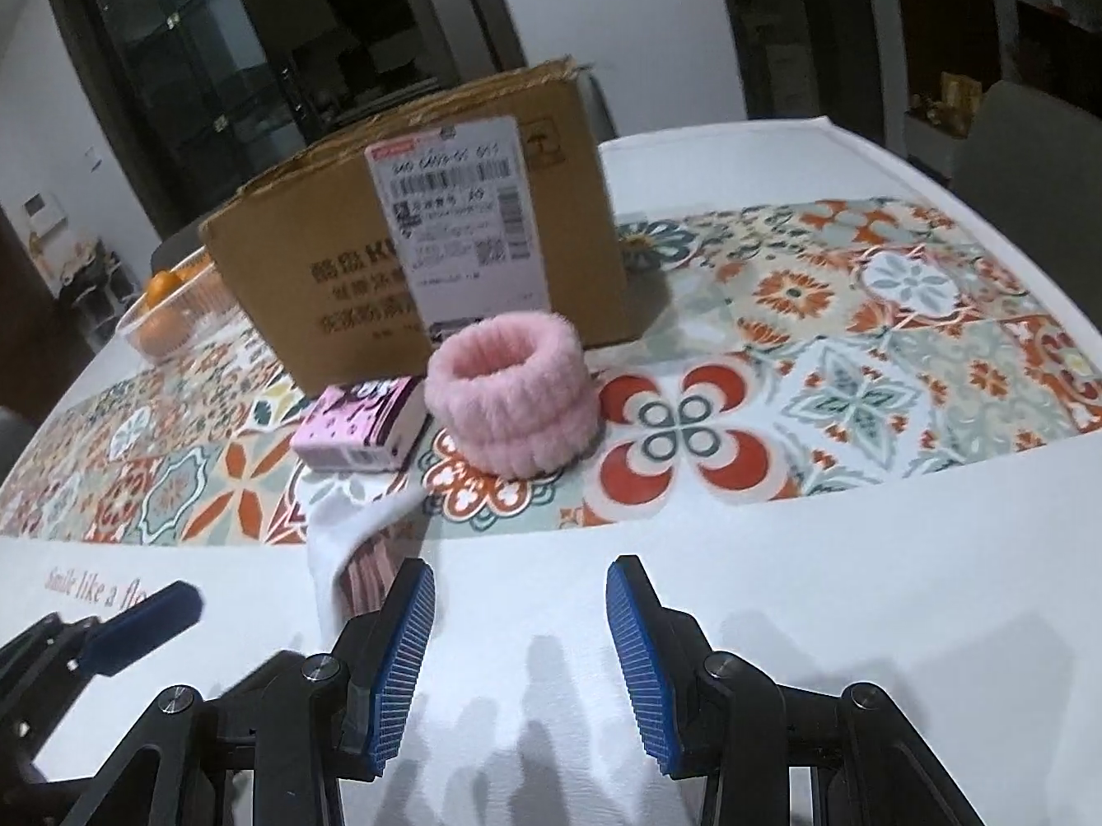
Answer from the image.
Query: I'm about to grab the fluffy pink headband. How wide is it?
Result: 0.069 metres
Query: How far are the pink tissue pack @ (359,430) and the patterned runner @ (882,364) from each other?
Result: 0.278 metres
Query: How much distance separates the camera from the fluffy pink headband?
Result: 0.208 metres
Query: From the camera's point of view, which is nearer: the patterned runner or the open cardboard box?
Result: the patterned runner
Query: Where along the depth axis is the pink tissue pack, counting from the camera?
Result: 0.256 metres
